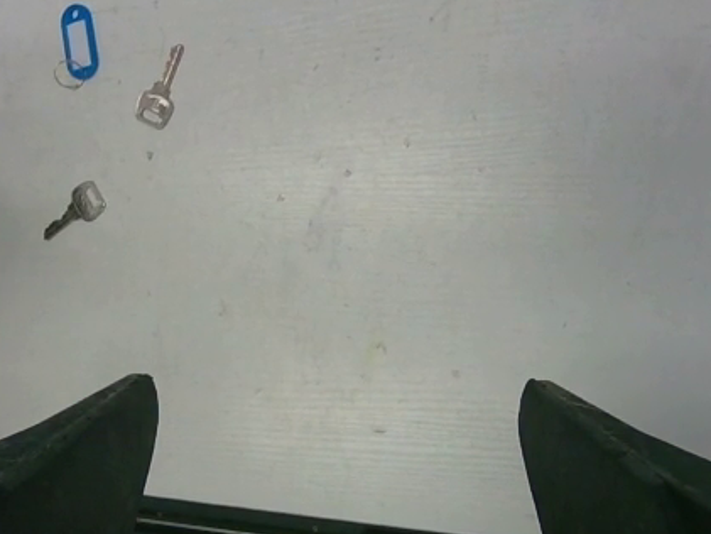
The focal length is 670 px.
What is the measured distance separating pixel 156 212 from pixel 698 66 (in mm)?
316

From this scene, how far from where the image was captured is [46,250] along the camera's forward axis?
446 millimetres

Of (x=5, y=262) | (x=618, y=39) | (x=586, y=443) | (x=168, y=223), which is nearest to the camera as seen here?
(x=586, y=443)

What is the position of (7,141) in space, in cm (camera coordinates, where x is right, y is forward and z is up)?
(-23.7, 45.4, 8.6)

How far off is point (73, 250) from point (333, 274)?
7.18 inches

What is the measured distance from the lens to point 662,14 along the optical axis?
341mm

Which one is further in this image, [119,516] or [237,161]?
[237,161]

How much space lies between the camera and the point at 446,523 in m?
0.373

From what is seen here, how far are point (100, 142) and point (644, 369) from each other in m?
0.354

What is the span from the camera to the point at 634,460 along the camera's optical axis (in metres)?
0.094

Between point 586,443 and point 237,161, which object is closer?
point 586,443

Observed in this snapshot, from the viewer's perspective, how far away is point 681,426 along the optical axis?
339mm

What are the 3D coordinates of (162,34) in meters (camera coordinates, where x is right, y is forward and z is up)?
(-0.120, 0.419, 0.144)

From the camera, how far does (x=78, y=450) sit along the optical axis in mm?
102

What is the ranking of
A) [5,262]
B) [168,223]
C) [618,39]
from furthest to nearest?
[5,262] → [168,223] → [618,39]

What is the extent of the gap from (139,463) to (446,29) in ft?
1.006

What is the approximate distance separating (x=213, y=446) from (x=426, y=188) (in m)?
0.207

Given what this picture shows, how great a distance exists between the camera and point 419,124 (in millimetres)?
375

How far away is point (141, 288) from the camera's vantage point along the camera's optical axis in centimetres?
42.6

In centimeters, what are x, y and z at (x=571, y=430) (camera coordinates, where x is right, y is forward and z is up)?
(3.8, 11.5, -2.9)

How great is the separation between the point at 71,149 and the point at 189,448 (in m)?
0.211

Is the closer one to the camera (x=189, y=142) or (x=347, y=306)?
(x=347, y=306)

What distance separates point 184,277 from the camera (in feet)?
1.369
